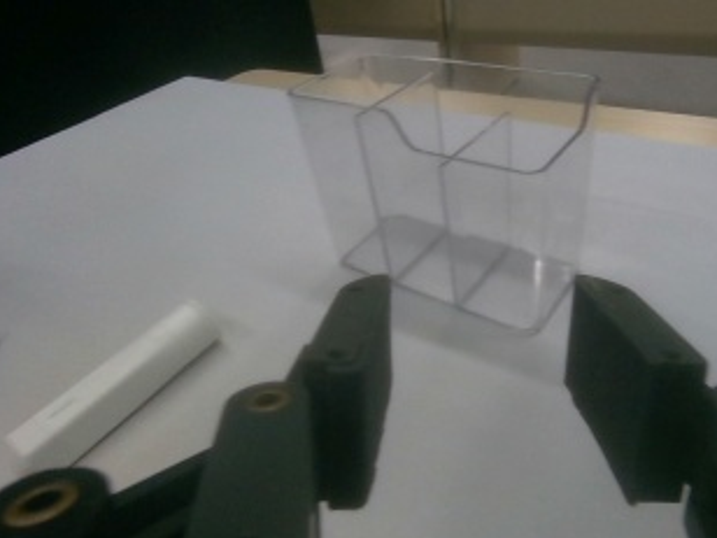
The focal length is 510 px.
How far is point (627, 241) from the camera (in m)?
0.286
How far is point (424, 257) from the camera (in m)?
0.252
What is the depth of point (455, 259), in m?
0.241
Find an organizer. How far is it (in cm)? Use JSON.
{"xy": [448, 140], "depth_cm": 29.2}
